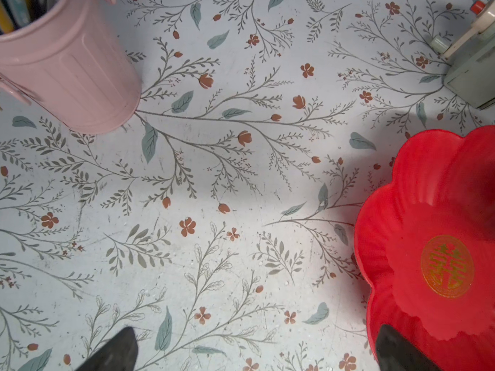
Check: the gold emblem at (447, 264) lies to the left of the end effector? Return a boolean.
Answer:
False
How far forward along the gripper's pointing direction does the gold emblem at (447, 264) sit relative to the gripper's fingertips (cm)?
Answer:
13.5 cm.
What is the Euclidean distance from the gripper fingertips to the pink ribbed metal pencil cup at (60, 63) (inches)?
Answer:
8.0 in.
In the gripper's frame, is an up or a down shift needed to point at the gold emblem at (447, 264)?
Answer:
Down.
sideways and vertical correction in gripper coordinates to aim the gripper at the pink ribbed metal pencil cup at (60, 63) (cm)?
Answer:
13.0 cm to the left, 9.3 cm up.
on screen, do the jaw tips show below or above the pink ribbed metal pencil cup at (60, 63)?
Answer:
Below.
